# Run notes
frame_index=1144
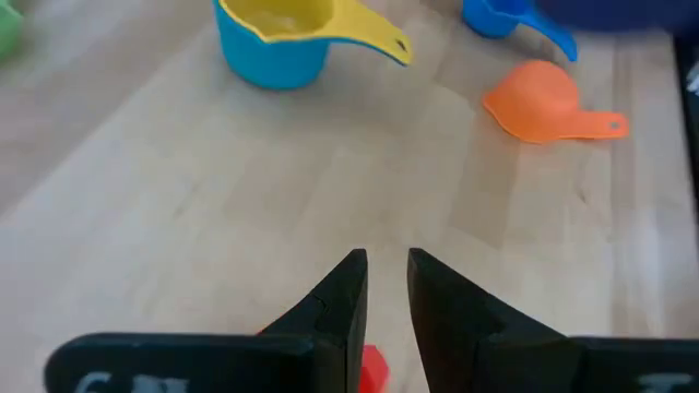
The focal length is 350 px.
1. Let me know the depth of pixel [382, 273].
~9.0 inches
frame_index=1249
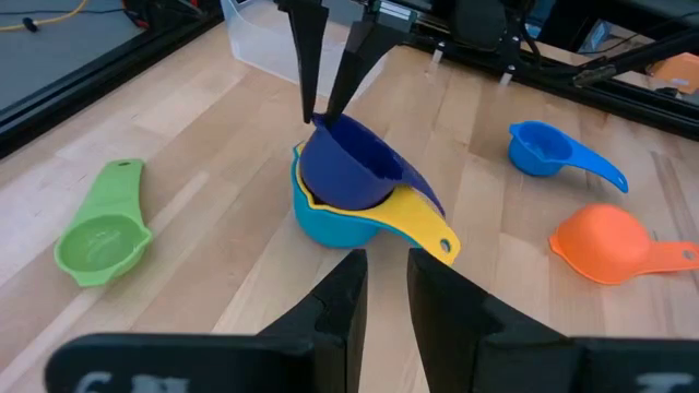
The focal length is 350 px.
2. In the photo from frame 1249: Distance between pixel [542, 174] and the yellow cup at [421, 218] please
~8.2 inches
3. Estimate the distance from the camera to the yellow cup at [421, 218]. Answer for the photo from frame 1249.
~10.3 inches
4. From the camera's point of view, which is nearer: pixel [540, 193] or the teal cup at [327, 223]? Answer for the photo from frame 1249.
the teal cup at [327, 223]
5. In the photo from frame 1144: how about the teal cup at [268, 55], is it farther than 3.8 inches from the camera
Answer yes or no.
yes
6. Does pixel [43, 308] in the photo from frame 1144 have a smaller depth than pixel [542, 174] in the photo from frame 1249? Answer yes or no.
yes
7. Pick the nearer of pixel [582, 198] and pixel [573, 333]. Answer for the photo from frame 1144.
pixel [573, 333]
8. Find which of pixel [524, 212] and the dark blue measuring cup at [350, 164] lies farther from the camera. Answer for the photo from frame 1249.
pixel [524, 212]
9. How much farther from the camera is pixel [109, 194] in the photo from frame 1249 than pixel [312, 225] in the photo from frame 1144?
1.6 inches
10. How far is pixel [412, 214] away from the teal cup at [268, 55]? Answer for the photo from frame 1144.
~5.8 inches
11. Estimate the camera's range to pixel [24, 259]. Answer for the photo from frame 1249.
~9.8 inches
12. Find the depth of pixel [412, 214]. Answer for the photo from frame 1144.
~10.0 inches
